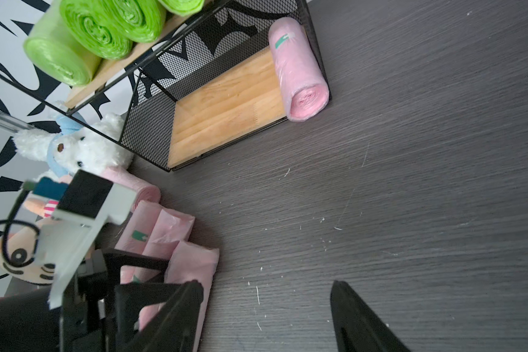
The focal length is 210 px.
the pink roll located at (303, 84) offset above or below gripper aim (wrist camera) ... 69 mm up
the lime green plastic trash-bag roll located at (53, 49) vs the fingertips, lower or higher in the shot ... higher
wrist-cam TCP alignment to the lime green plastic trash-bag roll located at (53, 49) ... 201 mm left, 99 mm up
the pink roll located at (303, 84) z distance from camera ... 226 mm
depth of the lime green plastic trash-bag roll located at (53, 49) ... 191 mm
